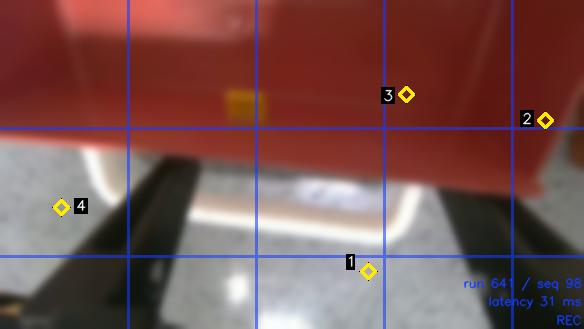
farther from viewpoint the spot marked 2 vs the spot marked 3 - The spot marked 3.
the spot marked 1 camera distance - 20 centimeters.
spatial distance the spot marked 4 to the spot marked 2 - 25 centimeters.
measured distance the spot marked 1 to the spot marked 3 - 12 centimeters.
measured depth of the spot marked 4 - 21 centimeters.
